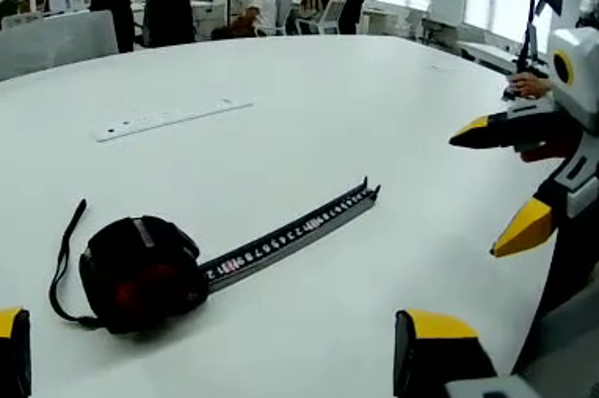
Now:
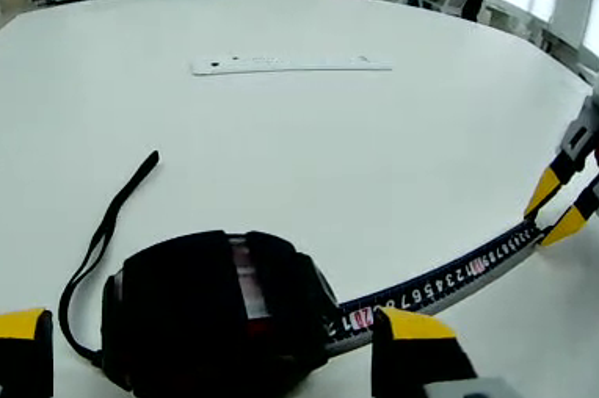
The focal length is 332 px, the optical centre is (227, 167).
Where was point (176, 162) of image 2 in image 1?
[101, 205]
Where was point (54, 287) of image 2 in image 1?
[40, 292]
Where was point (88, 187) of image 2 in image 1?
[44, 230]
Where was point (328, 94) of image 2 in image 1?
[198, 136]
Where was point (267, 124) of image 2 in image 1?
[154, 167]
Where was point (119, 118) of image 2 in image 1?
[51, 182]
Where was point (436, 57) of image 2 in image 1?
[294, 82]
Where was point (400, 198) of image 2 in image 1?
[253, 195]
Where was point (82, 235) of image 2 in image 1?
[50, 259]
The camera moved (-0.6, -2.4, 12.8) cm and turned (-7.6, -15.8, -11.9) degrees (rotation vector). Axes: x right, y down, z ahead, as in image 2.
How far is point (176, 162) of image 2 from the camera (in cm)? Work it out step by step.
In image 1: (101, 205)
Lens distortion: too large to triangulate
Depth by eye ~ 25.7 cm
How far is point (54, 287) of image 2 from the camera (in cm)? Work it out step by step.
In image 1: (40, 292)
Lens distortion: too large to triangulate
Depth by eye ~ 16.6 cm
